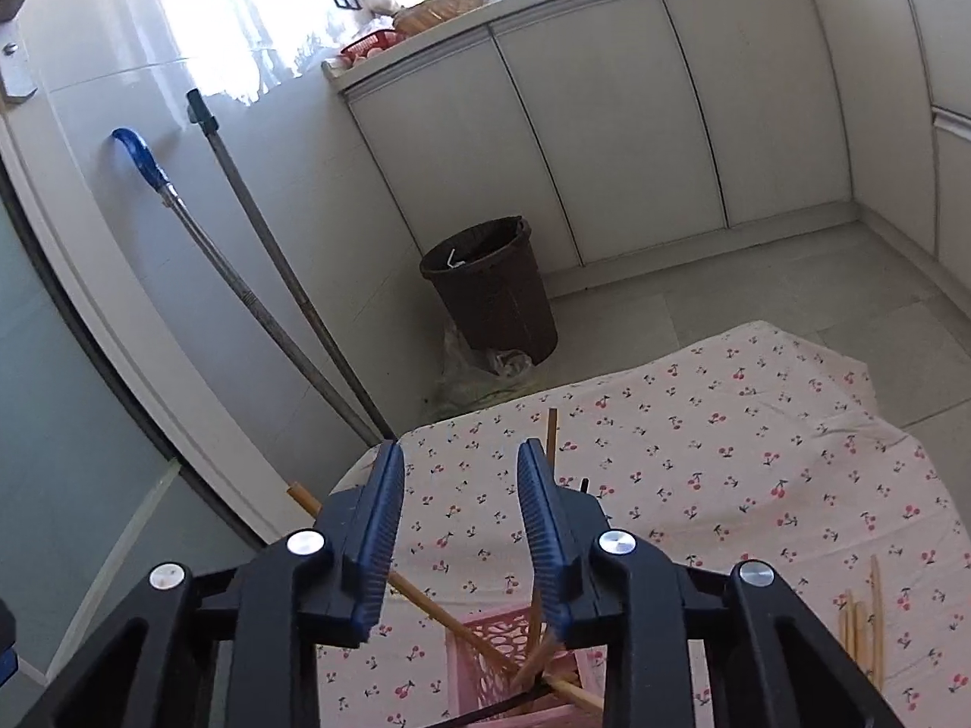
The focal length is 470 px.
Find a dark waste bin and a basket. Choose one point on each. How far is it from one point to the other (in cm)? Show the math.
Dark waste bin: at (483, 271), depth ~ 92.6 cm
Basket: at (475, 685), depth ~ 21.4 cm
Offset in the image plane ~ 33.5 cm
Depth offset = 92.6 - 21.4 = 71.2 cm
Straight-line distance = sqrt(offset in the image plane**2 + depth offset**2) = sqrt(33.5**2 + 71.2**2) = 78.7 cm
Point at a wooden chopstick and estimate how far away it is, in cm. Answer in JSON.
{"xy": [564, 688], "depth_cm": 19.4}
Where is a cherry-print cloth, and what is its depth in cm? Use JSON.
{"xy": [749, 442], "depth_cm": 35.1}
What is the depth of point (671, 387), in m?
0.456
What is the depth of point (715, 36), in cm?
77.4
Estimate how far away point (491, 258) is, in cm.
91.1
